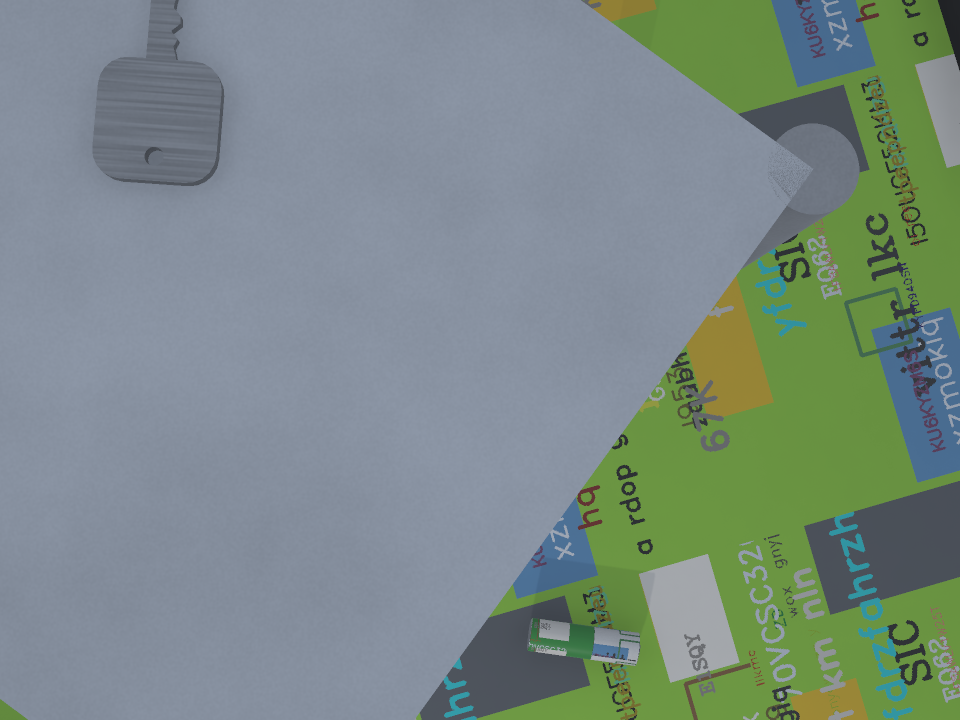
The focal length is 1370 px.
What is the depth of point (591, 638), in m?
0.87
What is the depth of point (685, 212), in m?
0.29
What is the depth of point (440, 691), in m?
0.89
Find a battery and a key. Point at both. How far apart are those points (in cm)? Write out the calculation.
Battery: pixel (583, 641), depth ≈ 86.9 cm
Key: pixel (159, 111), depth ≈ 29.0 cm
Difference in the image plane ≈ 26.7 cm
Depth difference = 86.9 − 29.0 = 57.9 cm
Total distance = √(difference in the image plane² + depth difference²) = √(26.7² + 57.9²) = 63.8 cm
